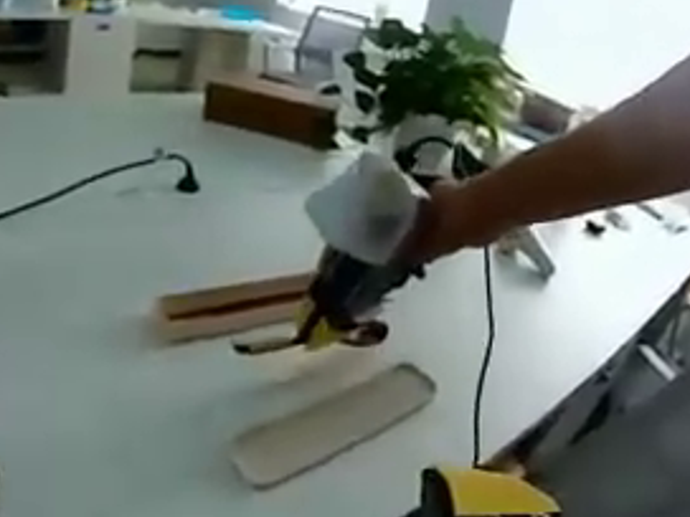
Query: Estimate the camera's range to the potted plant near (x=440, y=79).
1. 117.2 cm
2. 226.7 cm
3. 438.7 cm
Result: 1
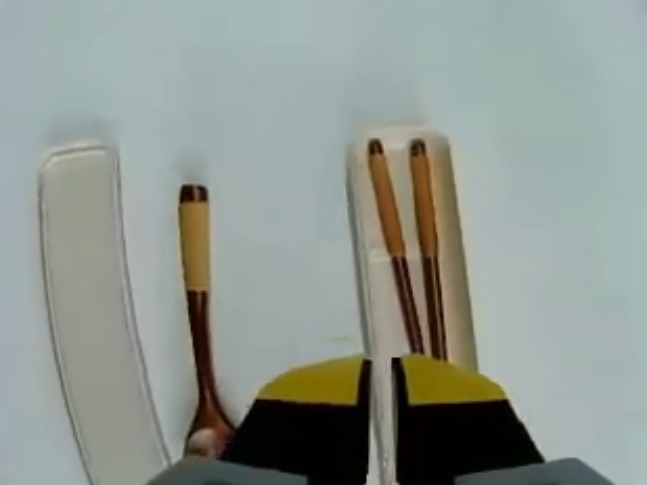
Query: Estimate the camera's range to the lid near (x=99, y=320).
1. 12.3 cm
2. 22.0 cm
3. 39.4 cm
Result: 2
